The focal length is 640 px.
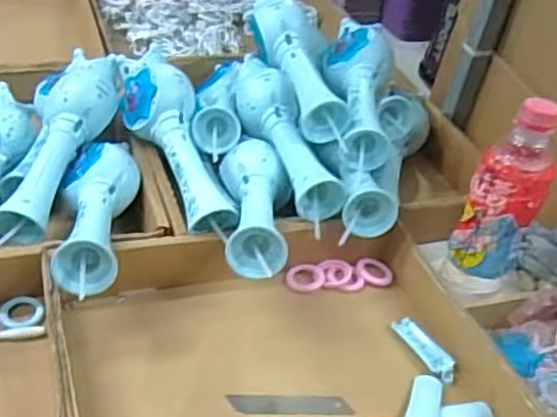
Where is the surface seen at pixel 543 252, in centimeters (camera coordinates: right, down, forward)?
(26.6, 4.6, 67.0)

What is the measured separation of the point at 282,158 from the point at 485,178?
7.92 inches

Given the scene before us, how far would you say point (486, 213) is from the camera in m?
0.574

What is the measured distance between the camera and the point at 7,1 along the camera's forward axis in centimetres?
102.1

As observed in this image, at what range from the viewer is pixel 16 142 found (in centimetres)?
66.4

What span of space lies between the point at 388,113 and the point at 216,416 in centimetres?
40.2

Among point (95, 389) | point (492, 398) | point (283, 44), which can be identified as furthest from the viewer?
point (283, 44)

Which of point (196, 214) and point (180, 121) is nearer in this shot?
point (196, 214)

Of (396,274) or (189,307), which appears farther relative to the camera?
(396,274)

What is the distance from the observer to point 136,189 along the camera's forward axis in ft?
2.066

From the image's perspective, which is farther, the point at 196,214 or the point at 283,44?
the point at 283,44

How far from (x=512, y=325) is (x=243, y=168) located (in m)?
0.293

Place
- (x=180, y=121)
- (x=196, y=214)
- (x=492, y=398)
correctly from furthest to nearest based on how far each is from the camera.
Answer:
(x=180, y=121) → (x=196, y=214) → (x=492, y=398)

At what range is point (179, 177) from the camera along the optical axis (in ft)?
2.016

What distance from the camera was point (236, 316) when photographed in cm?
57.8

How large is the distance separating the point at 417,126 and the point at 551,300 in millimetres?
254

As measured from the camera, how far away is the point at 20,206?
563mm

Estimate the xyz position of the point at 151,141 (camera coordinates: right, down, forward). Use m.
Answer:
(-0.131, -0.069, 0.658)

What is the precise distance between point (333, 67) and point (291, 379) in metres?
0.375

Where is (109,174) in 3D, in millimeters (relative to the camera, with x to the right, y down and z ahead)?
(-162, -33, 605)

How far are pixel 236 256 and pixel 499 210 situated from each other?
0.228 meters

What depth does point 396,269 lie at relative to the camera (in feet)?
2.137

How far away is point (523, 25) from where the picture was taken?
72.4cm
